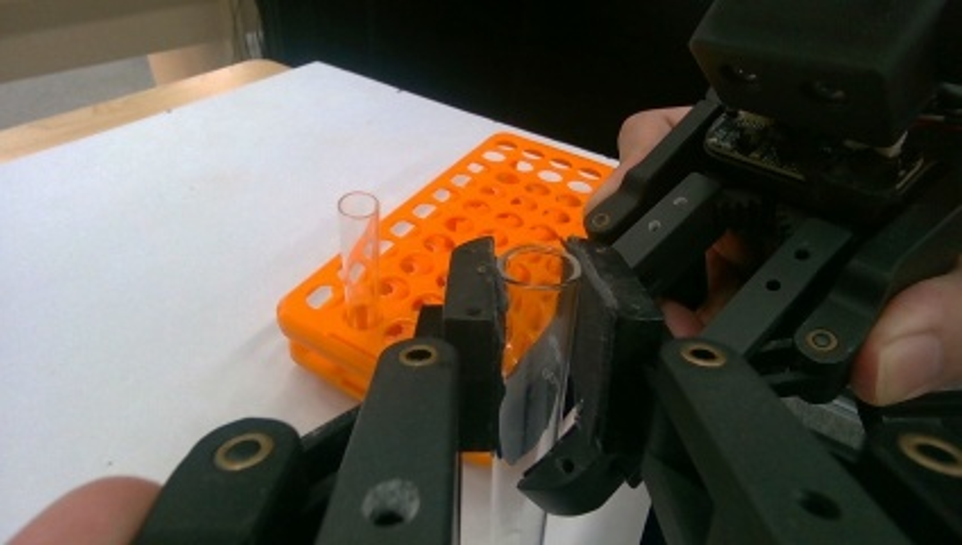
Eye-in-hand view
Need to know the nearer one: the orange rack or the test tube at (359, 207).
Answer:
test tube
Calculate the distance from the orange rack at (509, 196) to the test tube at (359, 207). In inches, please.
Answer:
6.2
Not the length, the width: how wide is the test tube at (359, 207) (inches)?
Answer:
0.5
